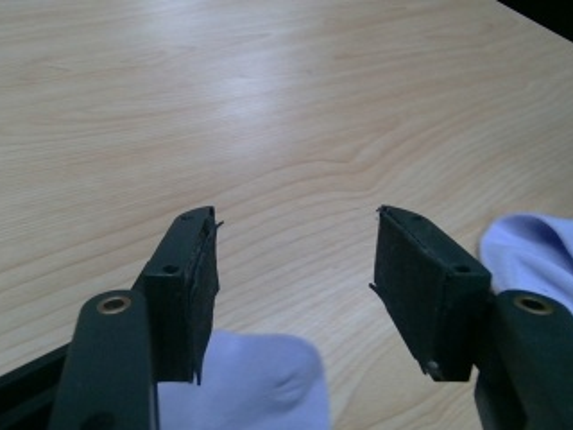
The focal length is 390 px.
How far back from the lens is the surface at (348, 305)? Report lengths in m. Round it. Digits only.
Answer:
0.19
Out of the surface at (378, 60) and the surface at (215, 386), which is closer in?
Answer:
surface at (215, 386)
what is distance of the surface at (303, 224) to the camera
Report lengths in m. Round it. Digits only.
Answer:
0.22
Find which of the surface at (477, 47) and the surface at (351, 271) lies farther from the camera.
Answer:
surface at (477, 47)
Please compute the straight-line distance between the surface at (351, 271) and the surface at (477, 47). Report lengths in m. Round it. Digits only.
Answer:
0.31
